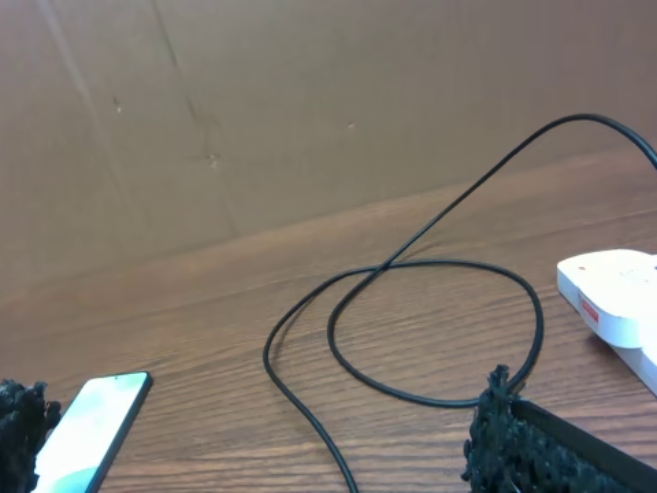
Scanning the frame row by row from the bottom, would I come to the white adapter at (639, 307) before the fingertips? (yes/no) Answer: No.
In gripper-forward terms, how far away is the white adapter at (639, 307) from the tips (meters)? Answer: Roughly 0.143 m.
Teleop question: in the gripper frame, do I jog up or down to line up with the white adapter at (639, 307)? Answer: It's down.
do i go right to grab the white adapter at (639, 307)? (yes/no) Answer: yes
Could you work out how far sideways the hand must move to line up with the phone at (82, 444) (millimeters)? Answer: Around 149 mm to the left.
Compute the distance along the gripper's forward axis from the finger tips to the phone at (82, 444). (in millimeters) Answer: 188 mm from the fingertips.
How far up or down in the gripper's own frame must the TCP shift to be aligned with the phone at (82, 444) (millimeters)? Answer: The gripper should go 228 mm down.
